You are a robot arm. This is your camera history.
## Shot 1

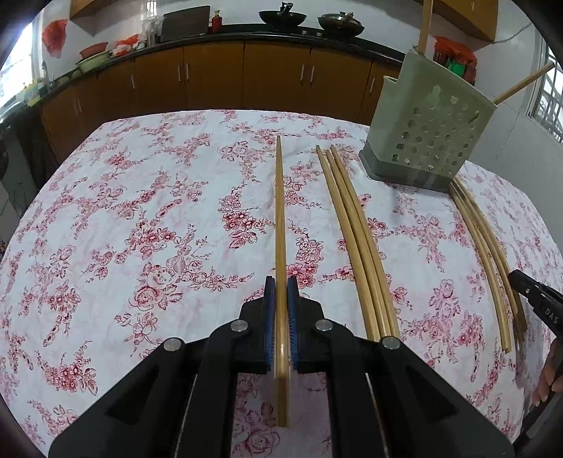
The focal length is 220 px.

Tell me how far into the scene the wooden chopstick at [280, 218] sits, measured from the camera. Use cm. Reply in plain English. Around 15.5 centimeters.
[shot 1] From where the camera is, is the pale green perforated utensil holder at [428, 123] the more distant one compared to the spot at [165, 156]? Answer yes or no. no
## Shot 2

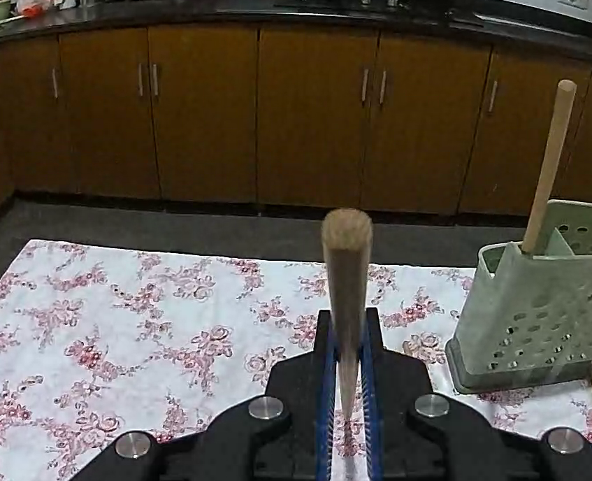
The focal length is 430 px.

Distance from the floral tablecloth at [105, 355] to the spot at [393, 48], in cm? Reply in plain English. Looks like 125.2 centimeters.
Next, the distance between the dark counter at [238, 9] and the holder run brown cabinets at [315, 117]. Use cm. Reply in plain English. 45.6 centimeters or so.
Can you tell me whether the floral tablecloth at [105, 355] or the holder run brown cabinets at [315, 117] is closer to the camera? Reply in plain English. The floral tablecloth is the nearer one.
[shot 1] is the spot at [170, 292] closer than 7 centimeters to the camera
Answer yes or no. no
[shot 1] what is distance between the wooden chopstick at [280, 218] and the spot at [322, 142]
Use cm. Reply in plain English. Around 15.4 centimeters.
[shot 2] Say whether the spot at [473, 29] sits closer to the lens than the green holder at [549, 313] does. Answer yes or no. no
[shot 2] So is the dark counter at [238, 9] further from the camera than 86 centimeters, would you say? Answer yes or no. yes
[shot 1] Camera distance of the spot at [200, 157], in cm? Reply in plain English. About 21.4 centimeters.
